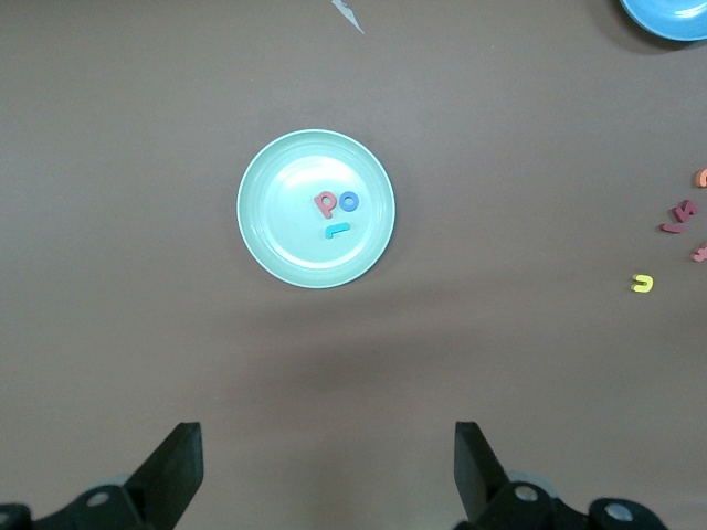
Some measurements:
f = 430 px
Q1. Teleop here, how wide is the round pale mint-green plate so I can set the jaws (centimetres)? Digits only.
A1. 19.7

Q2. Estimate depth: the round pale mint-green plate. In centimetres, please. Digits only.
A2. 56.0

